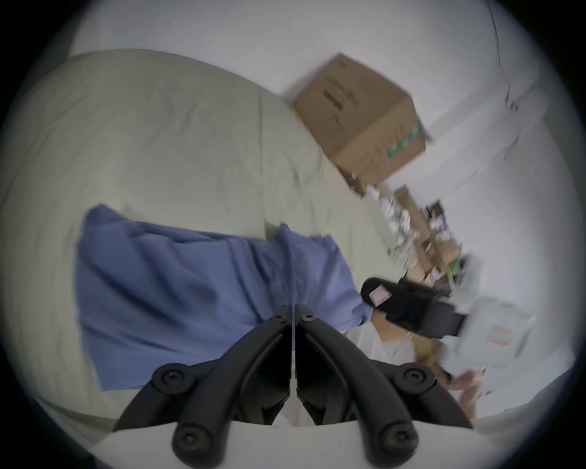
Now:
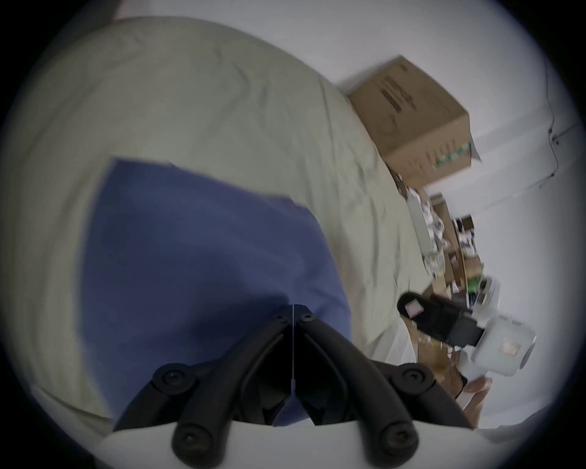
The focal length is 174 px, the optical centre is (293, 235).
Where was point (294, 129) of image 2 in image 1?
[215, 147]
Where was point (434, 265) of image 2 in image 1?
[404, 257]
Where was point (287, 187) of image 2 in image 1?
[199, 206]
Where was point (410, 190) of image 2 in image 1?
[368, 186]
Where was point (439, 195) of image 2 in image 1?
[404, 187]
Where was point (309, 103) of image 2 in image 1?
[239, 118]
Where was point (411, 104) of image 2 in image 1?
[353, 101]
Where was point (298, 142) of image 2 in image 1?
[217, 159]
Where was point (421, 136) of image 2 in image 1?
[366, 131]
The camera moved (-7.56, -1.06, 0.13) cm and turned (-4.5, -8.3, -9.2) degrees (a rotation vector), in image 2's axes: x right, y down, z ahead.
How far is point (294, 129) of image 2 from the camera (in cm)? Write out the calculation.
Match in image 1: (215, 147)
Lens distortion: too large to triangulate
Depth by eye: about 27.2 cm
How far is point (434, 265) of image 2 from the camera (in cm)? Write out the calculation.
Match in image 1: (404, 257)
Lens distortion: too large to triangulate
Depth by eye: about 65.6 cm
